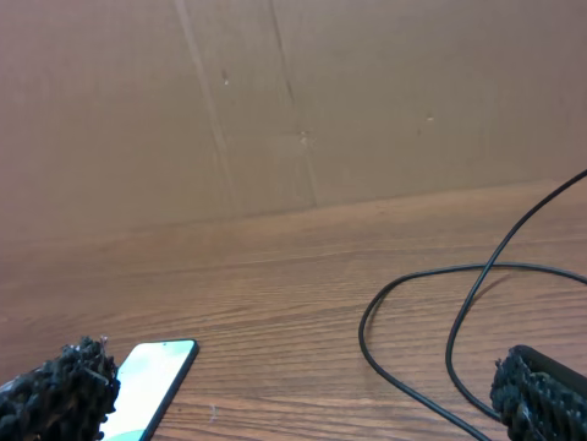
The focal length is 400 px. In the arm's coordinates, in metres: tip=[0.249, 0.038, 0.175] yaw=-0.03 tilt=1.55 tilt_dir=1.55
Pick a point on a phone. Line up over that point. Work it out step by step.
Phone: pixel (154, 368)
Where the gripper would land: below the image
Gap right in the image ≈ -0.197 m
Gap up in the image ≈ 0.208 m
Image right, in the arm's axes = (cos(yaw), sin(yaw)) = (cos(-0.03), sin(-0.03)) = (1.000, -0.030)
Image up, in the arm's axes = (-sin(yaw), cos(yaw)) = (0.030, 1.000)
Move = gap right × image right + gap up × image up = -0.197 × (1.000, -0.030) + 0.208 × (0.030, 1.000) = (-0.191, 0.214) m
New position = tip + move = (0.249, 0.038) + (-0.191, 0.214) = (0.058, 0.252) m
Distance to move = √((-0.191)² + 0.214²) = 0.287 m
Lined up before moving (within 0.02 m)? 0.287 ≥ 0.02, so no
